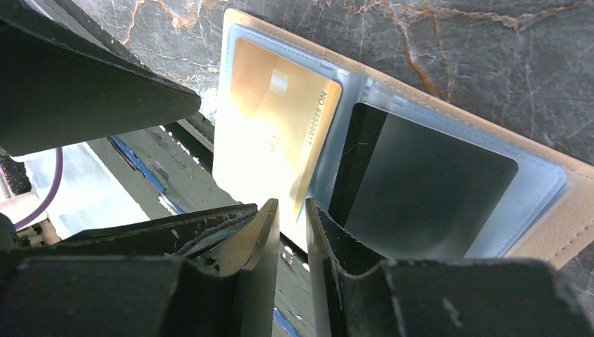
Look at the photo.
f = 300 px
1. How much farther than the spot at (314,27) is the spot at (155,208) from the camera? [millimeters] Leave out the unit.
154
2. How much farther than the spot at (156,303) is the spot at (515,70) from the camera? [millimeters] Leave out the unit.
55
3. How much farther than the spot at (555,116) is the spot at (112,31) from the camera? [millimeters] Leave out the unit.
148
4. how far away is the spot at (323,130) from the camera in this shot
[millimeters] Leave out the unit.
127
